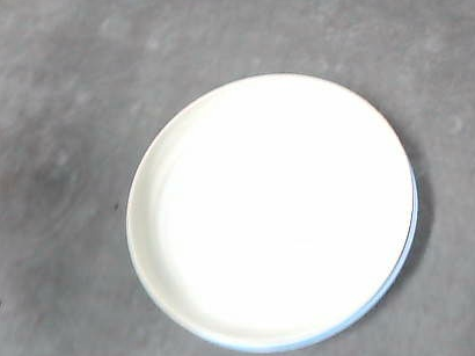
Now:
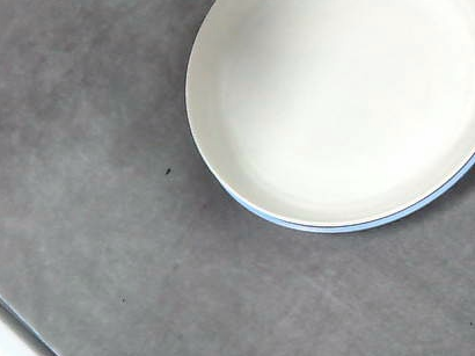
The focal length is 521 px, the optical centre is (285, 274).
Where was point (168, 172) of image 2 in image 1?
[0, 304]
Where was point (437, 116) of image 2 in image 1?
[203, 193]
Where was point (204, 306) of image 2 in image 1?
out of view
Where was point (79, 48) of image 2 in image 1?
out of view
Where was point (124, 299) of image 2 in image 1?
out of view
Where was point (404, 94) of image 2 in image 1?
[176, 185]
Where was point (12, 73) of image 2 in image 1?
out of view
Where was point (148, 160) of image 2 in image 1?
out of view
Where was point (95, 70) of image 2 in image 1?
out of view
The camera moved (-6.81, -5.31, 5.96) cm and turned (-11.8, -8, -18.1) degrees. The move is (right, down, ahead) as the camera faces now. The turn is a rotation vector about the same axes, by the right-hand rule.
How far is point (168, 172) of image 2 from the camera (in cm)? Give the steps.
Same point in image 1: (0, 304)
Lens distortion: small
Corrected for the turn = (0, 304) rotated by (11.8, 8, 18.1) degrees = (103, 123)
Shift in x = 103 - 168 = -65 px
Pixels from centre = 103 - 285 = -182 px
Depth = (focal length * move right - pixels from centre * move ahead) / shift = (521 * (-6.81) - (-182) * 5.96) / (-65) = (-3548.01 - (-1084.72)) / (-65) = -2463.29 / (-65) = 37.9 cm
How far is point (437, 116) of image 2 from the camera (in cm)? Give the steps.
Same point in image 1: (203, 193)
Lens distortion: small
Corrected for the turn = (203, 193) rotated by (11.8, 8, 18.1) degrees = (321, 69)
Shift in x = 321 - 437 = -116 px
Pixels from centre = 321 - 285 = 36 px
Depth = (focal length * move right - pixels from centre * move ahead) / shift = (521 * (-6.81) - 36 * 5.96) / (-116) = (-3548.01 - 214.56) / (-116) = -3762.57 / (-116) = 32.4 cm
